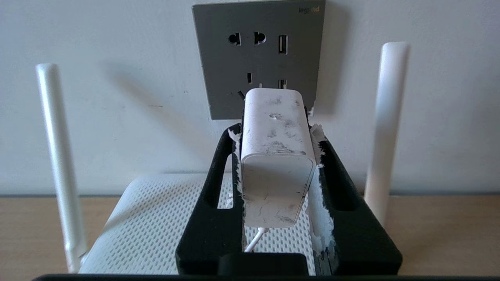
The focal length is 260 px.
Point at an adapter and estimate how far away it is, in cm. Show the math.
Position in the image: (277, 183)
Endpoints: (241, 158), (314, 158)
Span in the image = 314 - 241 = 73 px
True span: about 2.8 cm
Depth = focal length * true span / span in the image = 260 * 2.8 / 73 = 10.0 cm
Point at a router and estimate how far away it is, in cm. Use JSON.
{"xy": [148, 219], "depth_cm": 23.4}
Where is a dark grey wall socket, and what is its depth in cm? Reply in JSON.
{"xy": [230, 78], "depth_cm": 20.8}
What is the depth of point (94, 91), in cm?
22.7
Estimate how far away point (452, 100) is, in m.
0.223
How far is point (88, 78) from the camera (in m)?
0.221
